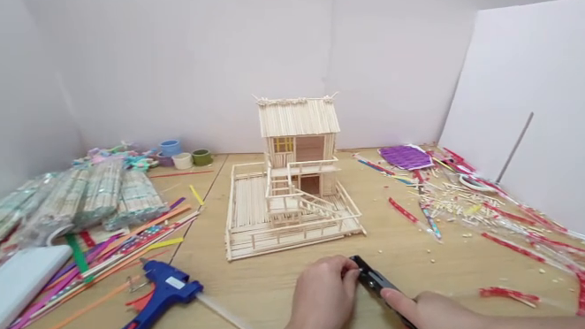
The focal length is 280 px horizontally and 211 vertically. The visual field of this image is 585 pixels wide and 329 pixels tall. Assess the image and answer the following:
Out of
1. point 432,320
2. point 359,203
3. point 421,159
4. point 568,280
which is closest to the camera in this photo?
point 432,320

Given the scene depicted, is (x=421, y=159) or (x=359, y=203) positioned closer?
(x=359, y=203)

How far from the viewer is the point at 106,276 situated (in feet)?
1.563

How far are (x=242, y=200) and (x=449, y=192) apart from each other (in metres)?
0.469

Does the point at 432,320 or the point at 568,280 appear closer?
the point at 432,320

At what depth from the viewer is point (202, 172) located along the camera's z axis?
2.497 ft

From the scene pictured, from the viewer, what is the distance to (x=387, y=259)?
1.517 feet

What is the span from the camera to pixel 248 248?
1.648ft

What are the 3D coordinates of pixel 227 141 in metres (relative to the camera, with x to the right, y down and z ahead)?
(-0.186, -0.092, 0.840)

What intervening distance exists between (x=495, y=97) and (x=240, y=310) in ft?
2.812

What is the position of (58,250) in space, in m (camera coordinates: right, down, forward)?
(-0.353, 0.168, 0.505)

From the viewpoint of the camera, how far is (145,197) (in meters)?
0.640

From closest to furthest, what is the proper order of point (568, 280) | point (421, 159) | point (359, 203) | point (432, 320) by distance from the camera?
1. point (432, 320)
2. point (568, 280)
3. point (359, 203)
4. point (421, 159)

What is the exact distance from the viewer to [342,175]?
2.365 ft

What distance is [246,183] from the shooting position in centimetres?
68.3

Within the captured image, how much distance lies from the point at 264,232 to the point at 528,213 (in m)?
0.528

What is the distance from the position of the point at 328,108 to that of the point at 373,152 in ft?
1.161

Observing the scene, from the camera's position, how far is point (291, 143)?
0.551 meters

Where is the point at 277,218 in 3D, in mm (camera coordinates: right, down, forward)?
(-23, 123, 519)

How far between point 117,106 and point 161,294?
624 millimetres

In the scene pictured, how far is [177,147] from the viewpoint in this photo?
786mm

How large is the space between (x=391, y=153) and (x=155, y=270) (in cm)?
65.2

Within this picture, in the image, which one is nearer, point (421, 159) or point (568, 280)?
point (568, 280)
